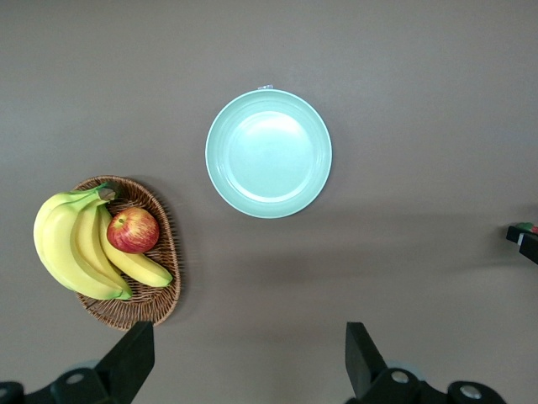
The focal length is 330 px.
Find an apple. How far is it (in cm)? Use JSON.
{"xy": [133, 229], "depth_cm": 50.1}
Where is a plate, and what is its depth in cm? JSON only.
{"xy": [267, 145], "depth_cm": 52.1}
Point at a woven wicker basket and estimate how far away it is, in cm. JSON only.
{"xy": [150, 303], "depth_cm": 58.4}
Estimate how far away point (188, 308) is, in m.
0.595
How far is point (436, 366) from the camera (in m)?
0.562
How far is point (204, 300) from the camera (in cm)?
58.8
